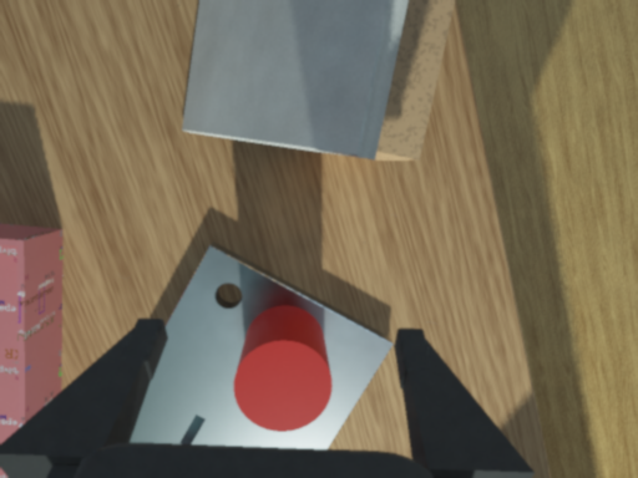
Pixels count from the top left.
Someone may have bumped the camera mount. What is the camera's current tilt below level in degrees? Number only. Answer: 79
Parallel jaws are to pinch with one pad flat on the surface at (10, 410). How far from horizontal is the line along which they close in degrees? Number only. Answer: 90
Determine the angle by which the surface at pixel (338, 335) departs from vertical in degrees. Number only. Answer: 90
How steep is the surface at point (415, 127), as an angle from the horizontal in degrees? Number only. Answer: 0
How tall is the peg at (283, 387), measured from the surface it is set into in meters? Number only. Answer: 0.05
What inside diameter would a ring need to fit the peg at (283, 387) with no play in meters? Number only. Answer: 0.05
